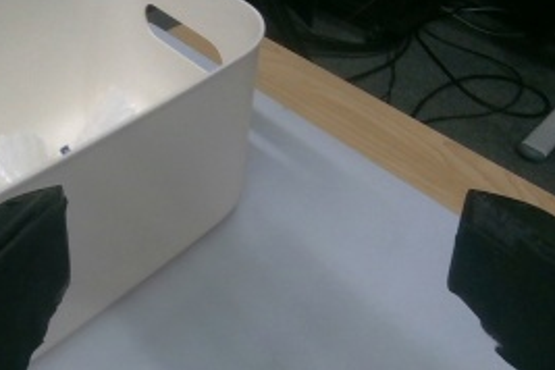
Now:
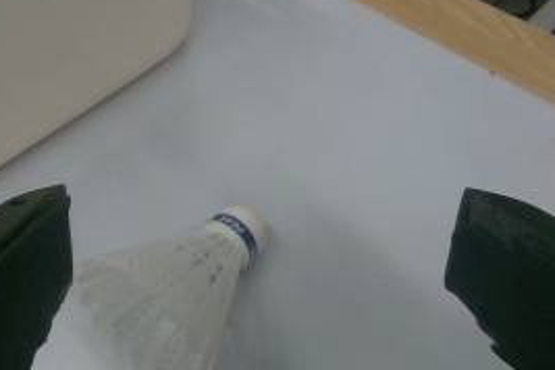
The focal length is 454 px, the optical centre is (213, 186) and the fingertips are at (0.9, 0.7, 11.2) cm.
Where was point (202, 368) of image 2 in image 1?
out of view
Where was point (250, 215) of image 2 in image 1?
out of view
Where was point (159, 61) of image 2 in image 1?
[212, 230]
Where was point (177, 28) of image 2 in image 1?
[230, 196]
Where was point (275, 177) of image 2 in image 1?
[311, 342]
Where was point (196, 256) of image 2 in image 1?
out of view
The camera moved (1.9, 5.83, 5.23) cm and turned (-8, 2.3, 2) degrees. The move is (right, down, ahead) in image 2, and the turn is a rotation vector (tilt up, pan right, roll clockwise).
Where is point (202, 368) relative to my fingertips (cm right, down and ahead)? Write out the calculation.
Same point in image 1: out of view, so can't triangulate
Depth by eye ~ 18.0 cm
Right of the camera = (x - centre x) * depth / focal length = (202 - 213) * 18.0 / 454 = -0.4 cm
Down from the camera = (y - centre y) * depth / focal length = (368 - 186) * 18.0 / 454 = 7.2 cm
From the fingertips = (right, down, depth) - fingertips = (-0.4, 7.2, 18.0) - (0.9, 0.7, 11.2) = (-1.3, 6.5, 6.8) cm
Between the fingers? no
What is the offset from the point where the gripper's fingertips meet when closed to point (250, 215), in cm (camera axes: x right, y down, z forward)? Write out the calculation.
Same point in image 1: out of view, so can't triangulate
Depth by eye ~ 19.9 cm
Right of the camera = (x - centre x) * depth / focal length = (250 - 213) * 19.9 / 454 = 1.6 cm
Down from the camera = (y - centre y) * depth / focal length = (215 - 186) * 19.9 / 454 = 1.3 cm
From the fingertips = (right, down, depth) - fingertips = (1.6, 1.3, 19.9) - (0.9, 0.7, 11.2) = (0.7, 0.6, 8.7) cm
Between the fingers? no
